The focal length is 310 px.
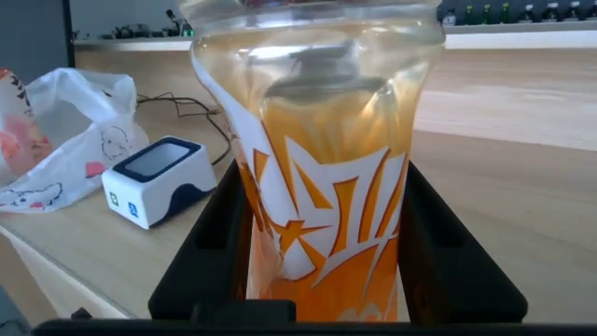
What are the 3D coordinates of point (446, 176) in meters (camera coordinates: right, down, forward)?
(0.199, 0.011, 0.405)

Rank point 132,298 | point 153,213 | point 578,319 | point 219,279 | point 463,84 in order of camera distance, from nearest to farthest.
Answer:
1. point 219,279
2. point 578,319
3. point 132,298
4. point 153,213
5. point 463,84

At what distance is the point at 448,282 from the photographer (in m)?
0.070

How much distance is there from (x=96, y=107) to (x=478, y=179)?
1.966 ft

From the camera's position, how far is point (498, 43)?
363mm

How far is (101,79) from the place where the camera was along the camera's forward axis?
562 mm

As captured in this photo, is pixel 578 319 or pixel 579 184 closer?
pixel 578 319

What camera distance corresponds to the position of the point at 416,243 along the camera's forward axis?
0.280 feet

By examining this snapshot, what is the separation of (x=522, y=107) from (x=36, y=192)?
2.248 feet

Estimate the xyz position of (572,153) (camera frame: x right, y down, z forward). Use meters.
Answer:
(0.386, -0.022, 0.424)

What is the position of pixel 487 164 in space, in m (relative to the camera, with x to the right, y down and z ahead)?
(0.264, -0.006, 0.419)

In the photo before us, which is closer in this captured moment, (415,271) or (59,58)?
(415,271)

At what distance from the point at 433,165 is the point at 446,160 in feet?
0.092

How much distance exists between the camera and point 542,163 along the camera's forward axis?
0.409 metres

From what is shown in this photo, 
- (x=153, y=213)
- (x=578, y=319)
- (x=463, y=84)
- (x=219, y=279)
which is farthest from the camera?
(x=463, y=84)

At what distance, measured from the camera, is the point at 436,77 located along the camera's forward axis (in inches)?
18.97

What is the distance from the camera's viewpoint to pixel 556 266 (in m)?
0.266

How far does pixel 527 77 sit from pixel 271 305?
0.508 m

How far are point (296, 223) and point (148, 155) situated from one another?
0.368 meters

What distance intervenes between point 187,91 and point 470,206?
74.0cm

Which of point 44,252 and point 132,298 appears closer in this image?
point 132,298

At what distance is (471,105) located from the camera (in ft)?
1.557

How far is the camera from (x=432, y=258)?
76 millimetres
